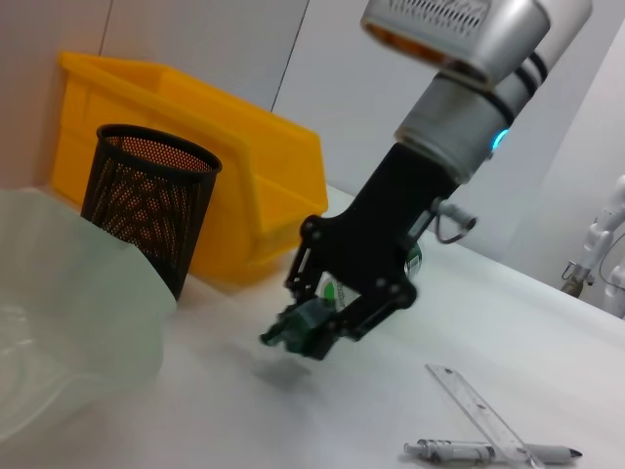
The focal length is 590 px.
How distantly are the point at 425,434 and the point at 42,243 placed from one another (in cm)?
26.7

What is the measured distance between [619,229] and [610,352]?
5.616ft

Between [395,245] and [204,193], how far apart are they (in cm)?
13.1

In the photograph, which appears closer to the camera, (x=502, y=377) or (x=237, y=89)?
(x=502, y=377)

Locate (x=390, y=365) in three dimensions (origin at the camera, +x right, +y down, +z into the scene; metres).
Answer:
(0.064, 0.098, 0.453)

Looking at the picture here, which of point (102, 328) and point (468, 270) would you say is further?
point (468, 270)

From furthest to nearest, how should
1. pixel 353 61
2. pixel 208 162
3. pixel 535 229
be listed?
1. pixel 535 229
2. pixel 353 61
3. pixel 208 162

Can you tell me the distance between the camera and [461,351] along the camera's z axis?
52.3 cm

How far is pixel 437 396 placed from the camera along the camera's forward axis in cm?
43.5

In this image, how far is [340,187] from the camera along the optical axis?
0.90 meters

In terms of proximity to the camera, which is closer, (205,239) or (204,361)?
(204,361)

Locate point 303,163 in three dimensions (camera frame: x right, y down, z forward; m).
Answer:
(-0.002, -0.068, 0.553)

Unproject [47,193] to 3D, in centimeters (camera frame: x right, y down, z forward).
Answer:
(-22.4, -3.7, 51.9)

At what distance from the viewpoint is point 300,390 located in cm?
38.1

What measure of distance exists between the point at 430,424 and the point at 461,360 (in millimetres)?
121

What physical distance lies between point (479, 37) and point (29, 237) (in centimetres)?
28.0

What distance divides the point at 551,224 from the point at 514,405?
2.08 metres

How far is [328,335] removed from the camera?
364mm

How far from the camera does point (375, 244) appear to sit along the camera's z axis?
343 millimetres

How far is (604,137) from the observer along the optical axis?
2.24 metres

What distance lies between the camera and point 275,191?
1.859ft

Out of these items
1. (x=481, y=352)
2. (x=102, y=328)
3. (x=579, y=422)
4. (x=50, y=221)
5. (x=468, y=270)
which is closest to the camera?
(x=102, y=328)

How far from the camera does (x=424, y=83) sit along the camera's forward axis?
83.1 centimetres
